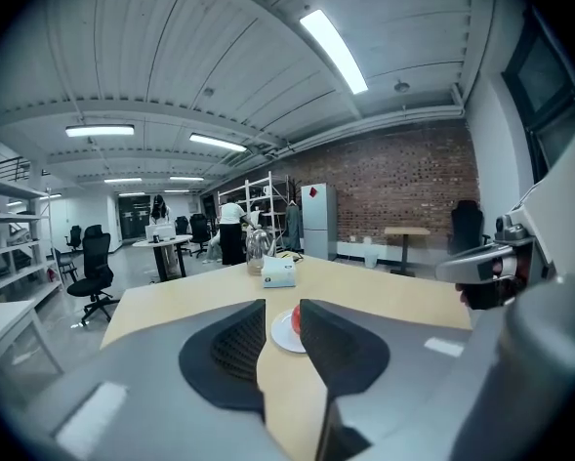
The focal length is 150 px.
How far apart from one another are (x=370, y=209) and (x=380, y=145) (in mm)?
1229

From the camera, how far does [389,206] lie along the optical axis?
7.753ft

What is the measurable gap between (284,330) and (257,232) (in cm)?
47.1

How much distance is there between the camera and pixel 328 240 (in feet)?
8.633

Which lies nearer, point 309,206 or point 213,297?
point 213,297

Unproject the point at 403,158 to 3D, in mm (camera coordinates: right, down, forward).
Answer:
(2030, -1243, 2053)

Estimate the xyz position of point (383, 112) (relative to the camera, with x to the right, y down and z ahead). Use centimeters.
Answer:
(184.5, -223.6, 209.0)

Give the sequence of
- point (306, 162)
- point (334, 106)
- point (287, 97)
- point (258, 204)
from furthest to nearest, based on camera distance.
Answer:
point (258, 204) > point (306, 162) > point (334, 106) > point (287, 97)

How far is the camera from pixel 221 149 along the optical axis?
348.1 centimetres

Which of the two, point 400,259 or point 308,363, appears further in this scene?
point 400,259

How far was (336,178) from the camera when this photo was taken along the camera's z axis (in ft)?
9.553

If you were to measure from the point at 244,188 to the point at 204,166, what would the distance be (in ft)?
5.338

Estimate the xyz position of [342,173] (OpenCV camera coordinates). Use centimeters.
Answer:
(111.9, -116.3, 281.6)

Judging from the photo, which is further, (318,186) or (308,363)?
(318,186)

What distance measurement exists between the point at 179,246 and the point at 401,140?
425.6cm

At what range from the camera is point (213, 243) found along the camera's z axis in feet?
10.113

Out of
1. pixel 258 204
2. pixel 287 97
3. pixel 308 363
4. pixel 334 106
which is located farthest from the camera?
pixel 258 204

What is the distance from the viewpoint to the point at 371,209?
8.442 feet

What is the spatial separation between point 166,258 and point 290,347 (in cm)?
308.2

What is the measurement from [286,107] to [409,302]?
2973mm

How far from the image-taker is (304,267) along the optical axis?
0.758 m

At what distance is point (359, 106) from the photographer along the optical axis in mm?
2031

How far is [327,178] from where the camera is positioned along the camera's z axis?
119.11 inches
